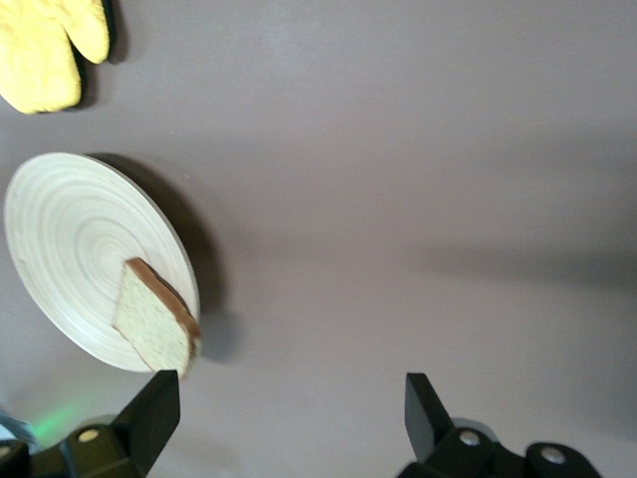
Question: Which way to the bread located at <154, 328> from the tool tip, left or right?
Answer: left

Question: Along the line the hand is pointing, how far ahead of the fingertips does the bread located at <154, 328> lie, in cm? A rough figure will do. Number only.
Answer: 29

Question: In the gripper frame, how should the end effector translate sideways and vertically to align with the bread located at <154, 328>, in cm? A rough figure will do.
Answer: 19 to the left and 8 down

